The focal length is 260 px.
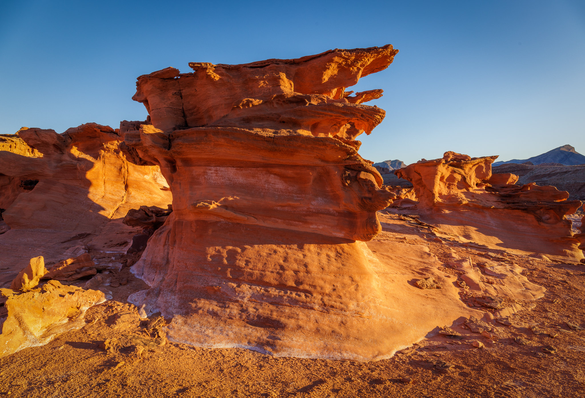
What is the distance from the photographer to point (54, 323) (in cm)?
423

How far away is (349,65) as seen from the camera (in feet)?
20.2

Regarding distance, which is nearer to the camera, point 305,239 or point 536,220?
point 305,239

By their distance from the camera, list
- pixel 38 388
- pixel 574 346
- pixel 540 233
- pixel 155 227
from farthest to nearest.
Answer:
pixel 540 233
pixel 155 227
pixel 574 346
pixel 38 388

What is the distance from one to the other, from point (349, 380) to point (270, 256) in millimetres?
2276

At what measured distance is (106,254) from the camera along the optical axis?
7.29 meters

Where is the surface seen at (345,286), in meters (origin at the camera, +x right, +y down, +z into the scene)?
(0.97, 1.60, 4.88)

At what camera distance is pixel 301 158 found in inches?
200

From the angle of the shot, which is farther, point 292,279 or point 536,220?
point 536,220

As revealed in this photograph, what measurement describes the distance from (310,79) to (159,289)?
18.4ft

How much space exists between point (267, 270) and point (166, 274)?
7.80 ft

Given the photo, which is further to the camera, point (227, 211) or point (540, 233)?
point (540, 233)

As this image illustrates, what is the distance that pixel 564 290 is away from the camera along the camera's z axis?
22.7 feet

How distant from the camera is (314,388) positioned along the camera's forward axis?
130 inches

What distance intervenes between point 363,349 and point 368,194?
261cm

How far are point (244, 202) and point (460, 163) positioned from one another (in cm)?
1223

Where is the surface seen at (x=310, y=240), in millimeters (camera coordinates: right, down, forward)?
(360, 811, 5168)

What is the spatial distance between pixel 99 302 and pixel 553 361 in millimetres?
7670

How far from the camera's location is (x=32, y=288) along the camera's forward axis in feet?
15.4

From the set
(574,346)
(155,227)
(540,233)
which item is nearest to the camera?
(574,346)

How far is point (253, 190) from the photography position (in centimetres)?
530

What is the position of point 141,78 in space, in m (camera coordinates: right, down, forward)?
(-3.62, -2.88, 6.35)

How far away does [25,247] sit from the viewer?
308 inches
